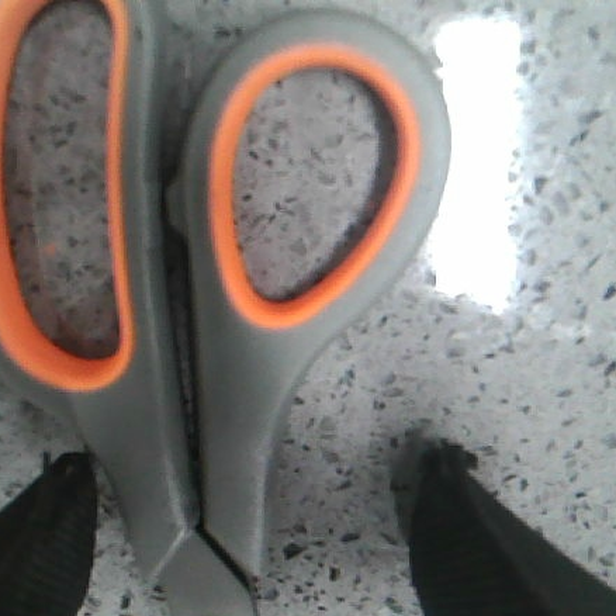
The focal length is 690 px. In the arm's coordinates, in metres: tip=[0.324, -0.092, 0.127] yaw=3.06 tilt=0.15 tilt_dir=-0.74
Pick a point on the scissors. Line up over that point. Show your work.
Scissors: at (196, 528)
Where the gripper would land: (258, 495)
Gap right in the image ~ -0.010 m
Gap up in the image ~ -0.009 m
Image right, in the arm's axes = (cos(yaw), sin(yaw)) = (cos(3.06), sin(3.06)) = (-0.997, 0.082)
Image up, in the arm's axes = (-sin(yaw), cos(yaw)) = (-0.082, -0.997)
Move = gap right * image right + gap up * image up = -0.010 * (-0.997, 0.082) + (-0.009) * (-0.082, -0.997) = (0.011, 0.008) m
Target = tip + move = (0.324, -0.092) + (0.011, 0.008) = (0.335, -0.084) m
Length of the move = sqrt(0.011**2 + 0.008**2) = 0.014 m
Already lined up (within 0.02 m)? 0.014 < 0.02, so yes
